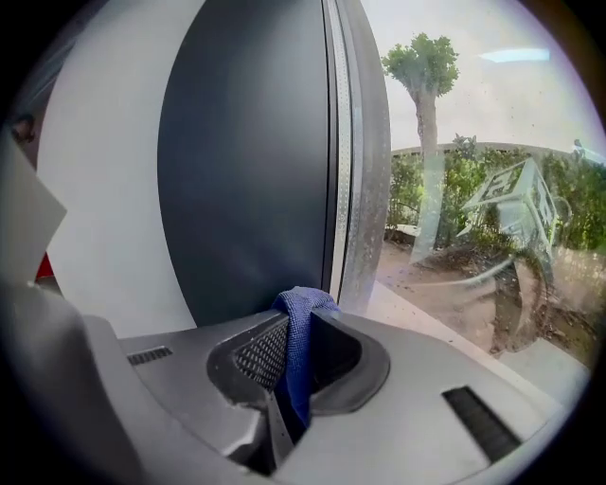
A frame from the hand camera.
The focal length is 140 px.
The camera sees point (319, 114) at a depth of 8.1 centimeters.
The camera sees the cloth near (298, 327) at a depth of 8.8 centimeters.
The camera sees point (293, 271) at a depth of 11.3 centimeters.
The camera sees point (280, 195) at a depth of 9.1 centimeters.
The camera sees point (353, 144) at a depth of 9.8 centimeters.
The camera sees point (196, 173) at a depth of 6.8 centimeters.
